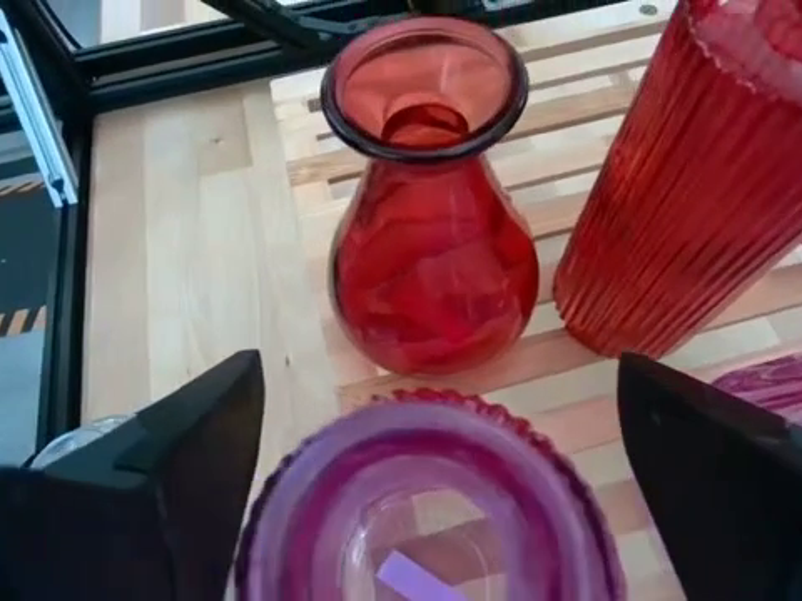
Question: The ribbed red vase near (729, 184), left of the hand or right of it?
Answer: right

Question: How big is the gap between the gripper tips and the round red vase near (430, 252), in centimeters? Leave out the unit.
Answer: 3.9

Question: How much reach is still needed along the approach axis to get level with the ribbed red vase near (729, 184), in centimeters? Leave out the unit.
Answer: 2.7

